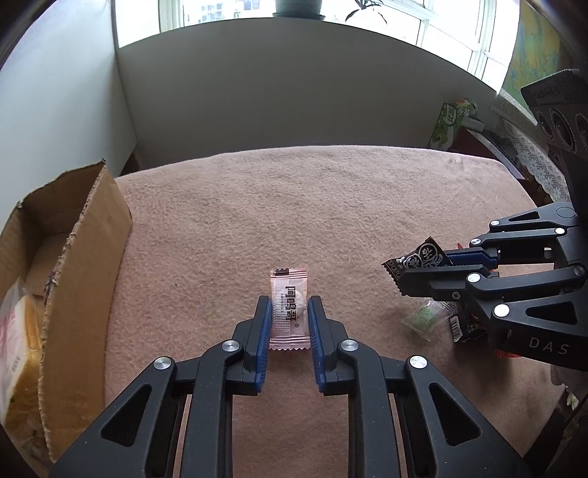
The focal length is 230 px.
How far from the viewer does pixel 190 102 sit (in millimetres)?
483

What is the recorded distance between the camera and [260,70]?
1.520ft

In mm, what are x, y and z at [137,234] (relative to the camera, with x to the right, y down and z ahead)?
(-128, -9, 159)

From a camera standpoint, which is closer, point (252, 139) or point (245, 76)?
point (245, 76)

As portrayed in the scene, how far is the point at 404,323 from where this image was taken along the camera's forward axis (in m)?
0.13

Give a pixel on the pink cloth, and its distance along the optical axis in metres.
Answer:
(294,205), 0.183 metres

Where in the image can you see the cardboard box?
(85, 279)

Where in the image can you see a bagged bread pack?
(18, 349)

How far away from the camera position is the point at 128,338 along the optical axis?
4.31 inches

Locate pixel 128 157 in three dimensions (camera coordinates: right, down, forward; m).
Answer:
(-0.438, -0.236, 0.465)

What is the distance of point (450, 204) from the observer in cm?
20.4

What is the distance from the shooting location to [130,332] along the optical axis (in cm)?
11.2

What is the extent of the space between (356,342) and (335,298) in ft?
0.20

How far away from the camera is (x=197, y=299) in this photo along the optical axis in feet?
0.43

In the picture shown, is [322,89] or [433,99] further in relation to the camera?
[433,99]

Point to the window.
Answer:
(398,20)

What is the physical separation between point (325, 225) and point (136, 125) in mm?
647

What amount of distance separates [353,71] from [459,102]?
488 millimetres

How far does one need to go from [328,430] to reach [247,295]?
0.09 meters

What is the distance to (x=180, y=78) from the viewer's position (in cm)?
41.7

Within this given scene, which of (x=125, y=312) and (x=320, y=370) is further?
(x=125, y=312)
